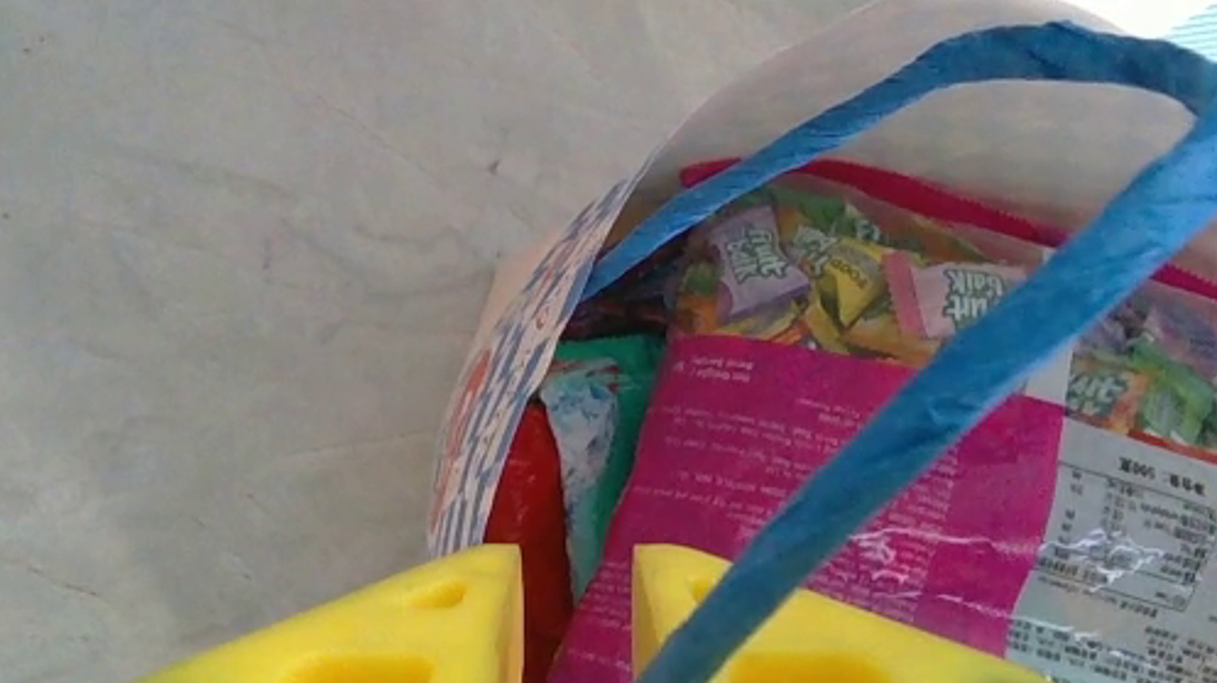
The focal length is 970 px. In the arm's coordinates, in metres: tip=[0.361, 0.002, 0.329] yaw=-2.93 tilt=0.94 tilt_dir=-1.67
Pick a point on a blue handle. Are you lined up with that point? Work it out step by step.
Blue handle: pixel (679, 669)
Spot straight below the gripper: (257, 645)
Gap right in the picture ≈ -0.005 m (as if seen from straight overhead; perspective puts the point's pixel right of the landing spot)
Gap up in the picture ≈ -0.006 m
Picture right, in the arm's axes = (cos(yaw), sin(yaw)) = (cos(-2.93), sin(-2.93)) = (-0.978, -0.210)
Picture up, in the arm's axes = (-sin(yaw), cos(yaw)) = (0.210, -0.978)
Move = gap right × picture right + gap up × picture up = -0.005 × (-0.978, -0.210) + (-0.006) × (0.210, -0.978) = (0.004, 0.007) m
Goal = tip + move = (0.361, 0.002) + (0.004, 0.007) = (0.365, 0.009) m
Length of the move = √(0.004² + 0.007²) = 0.008 m
Lined up (within 0.02 m)? 0.008 < 0.02, so yes
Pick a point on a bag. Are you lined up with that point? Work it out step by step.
Bag: pixel (1007, 143)
Spot straight below the gripper: (257, 645)
Gap right in the picture ≈ 0.160 m
Gap up in the picture ≈ 0.123 m
Picture right, in the arm's axes = (cos(yaw), sin(yaw)) = (cos(-2.93), sin(-2.93)) = (-0.978, -0.210)
Picture up, in the arm's axes = (-sin(yaw), cos(yaw)) = (0.210, -0.978)
Move = gap right × picture right + gap up × picture up = 0.160 × (-0.978, -0.210) + 0.123 × (0.210, -0.978) = (-0.131, -0.154) m
Goal = tip + move = (0.361, 0.002) + (-0.131, -0.154) = (0.230, -0.152) m
Length of the move = √((-0.131)² + (-0.154)²) = 0.202 m
Lined up (within 0.02 m)? 0.202 ≥ 0.02, so no
